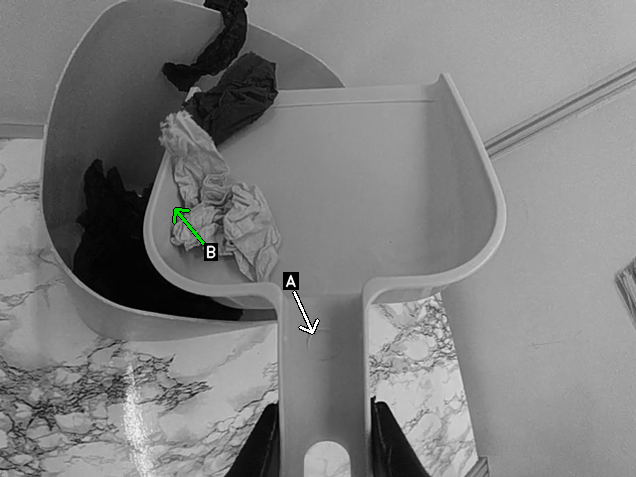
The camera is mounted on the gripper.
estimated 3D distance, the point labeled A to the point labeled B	0.084 m.
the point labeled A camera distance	0.095 m.
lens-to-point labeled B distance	0.136 m.
